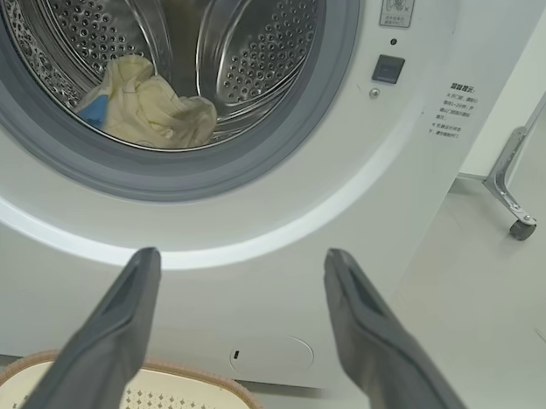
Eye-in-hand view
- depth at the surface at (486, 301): 91.2 centimetres.
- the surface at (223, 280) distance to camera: 47.2 centimetres.
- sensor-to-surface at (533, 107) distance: 114.8 centimetres.
